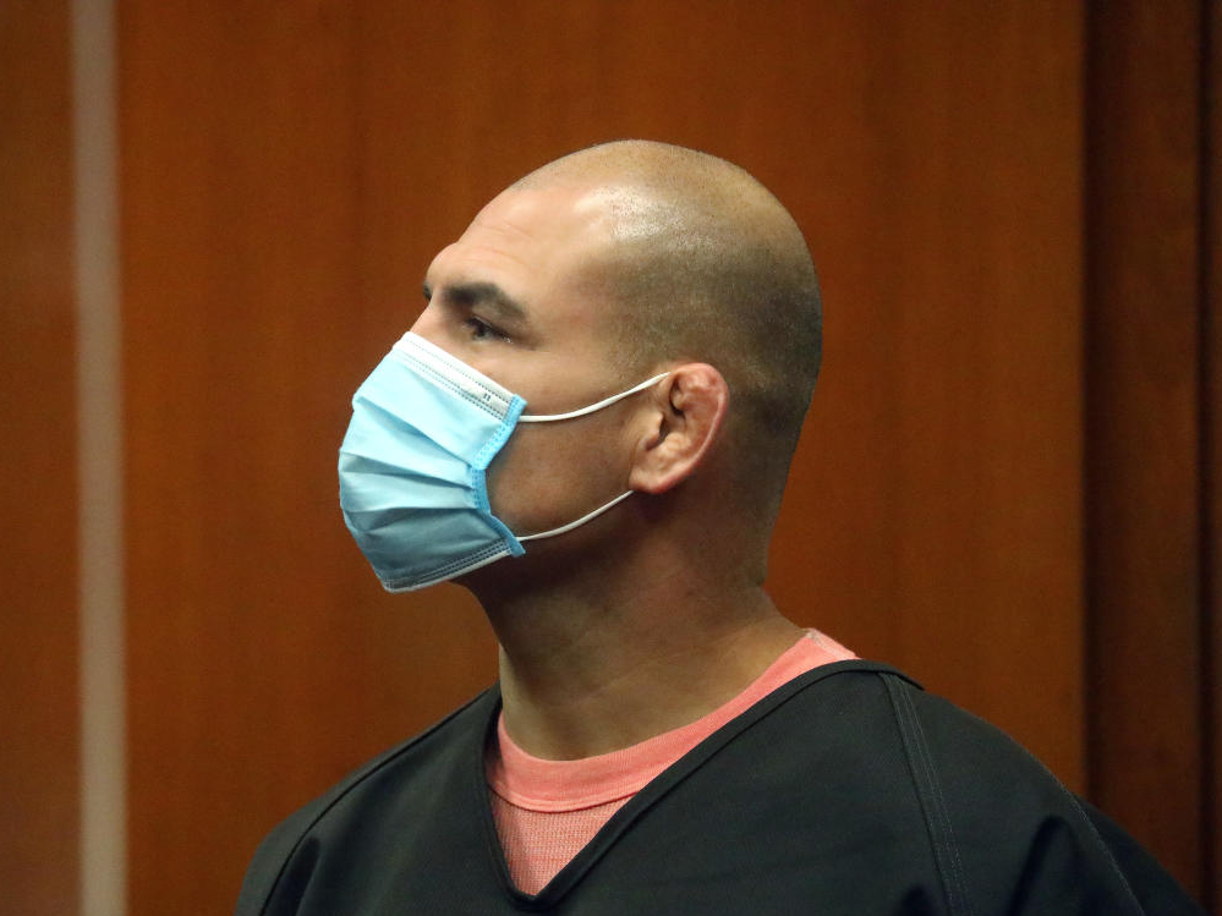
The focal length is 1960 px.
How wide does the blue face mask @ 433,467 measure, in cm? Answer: 14.4 centimetres
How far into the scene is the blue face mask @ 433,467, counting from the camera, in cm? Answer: 99.2 centimetres
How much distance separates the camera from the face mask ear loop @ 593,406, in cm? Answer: 98.2 centimetres
